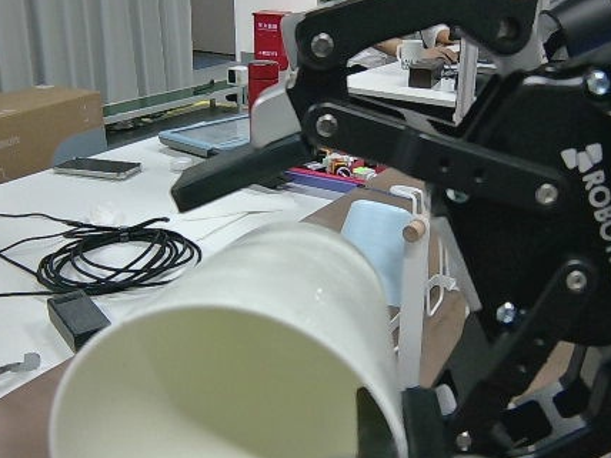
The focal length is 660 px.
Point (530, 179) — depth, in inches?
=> About 6.2 in from the camera.
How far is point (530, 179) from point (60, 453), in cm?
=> I get 12.8 cm.
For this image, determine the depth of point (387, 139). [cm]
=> The depth is 15.8 cm.
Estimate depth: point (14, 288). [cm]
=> It's roughly 93.2 cm from the lens.
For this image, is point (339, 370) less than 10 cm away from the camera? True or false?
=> false
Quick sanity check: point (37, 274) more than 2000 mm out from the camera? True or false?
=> false
